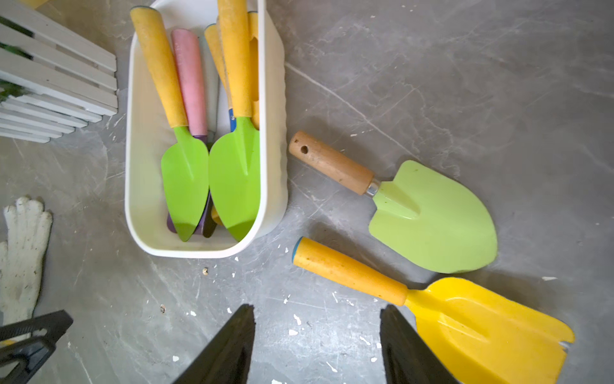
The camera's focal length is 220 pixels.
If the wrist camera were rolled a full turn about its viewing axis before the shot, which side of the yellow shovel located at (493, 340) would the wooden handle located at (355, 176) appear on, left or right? Left
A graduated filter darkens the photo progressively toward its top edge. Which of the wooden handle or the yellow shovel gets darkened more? The wooden handle
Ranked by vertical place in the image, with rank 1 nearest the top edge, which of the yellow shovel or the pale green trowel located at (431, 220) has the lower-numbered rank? The pale green trowel
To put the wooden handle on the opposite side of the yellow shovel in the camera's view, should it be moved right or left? Right
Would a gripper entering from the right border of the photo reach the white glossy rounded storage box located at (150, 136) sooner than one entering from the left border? No
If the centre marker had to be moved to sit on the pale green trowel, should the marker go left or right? Right
